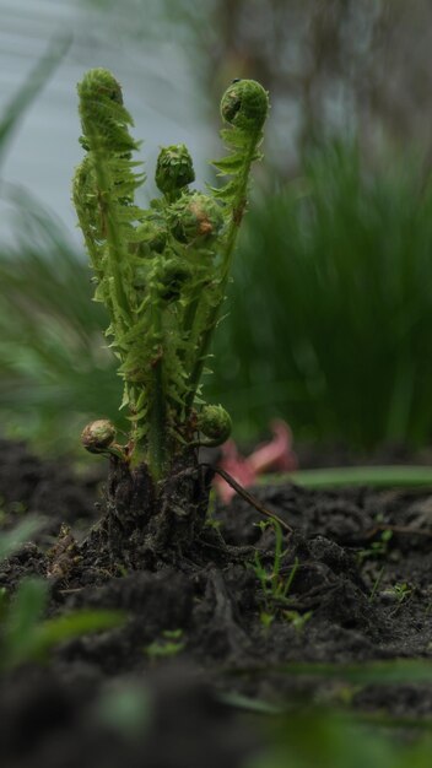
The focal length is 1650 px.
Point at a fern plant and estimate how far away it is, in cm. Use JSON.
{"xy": [162, 286], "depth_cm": 58.9}
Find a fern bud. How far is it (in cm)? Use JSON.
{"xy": [103, 113], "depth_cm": 57.8}
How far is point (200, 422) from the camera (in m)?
0.621
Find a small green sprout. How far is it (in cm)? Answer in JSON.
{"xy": [274, 576], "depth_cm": 59.3}
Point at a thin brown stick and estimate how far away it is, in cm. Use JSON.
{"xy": [250, 498], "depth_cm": 63.5}
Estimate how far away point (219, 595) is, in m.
0.560
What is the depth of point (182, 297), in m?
0.604
